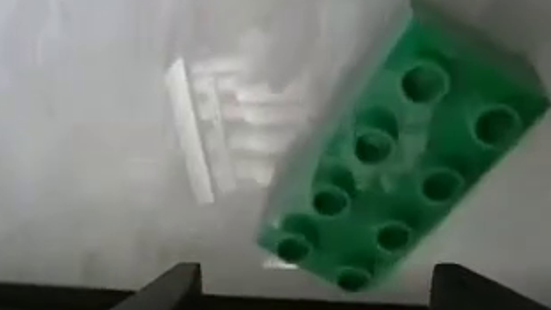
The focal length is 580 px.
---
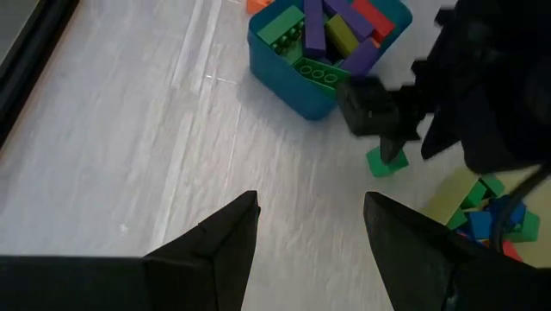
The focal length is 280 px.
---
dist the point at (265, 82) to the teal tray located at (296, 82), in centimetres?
6.0 cm
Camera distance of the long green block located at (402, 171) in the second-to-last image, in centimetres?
12.8 cm
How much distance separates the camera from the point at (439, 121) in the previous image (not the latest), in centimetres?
12.0 cm
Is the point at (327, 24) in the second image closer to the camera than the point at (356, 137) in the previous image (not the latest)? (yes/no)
no
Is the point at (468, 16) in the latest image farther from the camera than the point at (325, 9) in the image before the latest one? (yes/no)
yes
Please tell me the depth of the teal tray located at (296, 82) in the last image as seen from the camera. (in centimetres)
29.4 cm
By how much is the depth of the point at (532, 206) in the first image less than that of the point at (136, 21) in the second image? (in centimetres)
18.0 cm
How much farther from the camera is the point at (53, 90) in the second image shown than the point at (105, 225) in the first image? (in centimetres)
11.1 cm
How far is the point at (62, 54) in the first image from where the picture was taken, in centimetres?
14.7 cm
